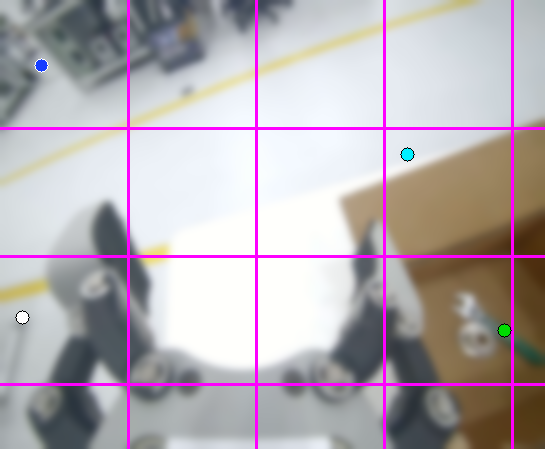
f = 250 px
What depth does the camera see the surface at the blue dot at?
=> About 3720 mm.
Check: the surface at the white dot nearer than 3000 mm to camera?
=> Yes.
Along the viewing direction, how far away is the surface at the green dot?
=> About 425 mm.
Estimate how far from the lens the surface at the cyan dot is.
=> About 1350 mm.
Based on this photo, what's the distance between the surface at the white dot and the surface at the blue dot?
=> About 5073 mm.
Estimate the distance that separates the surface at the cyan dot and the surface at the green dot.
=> About 1127 mm.
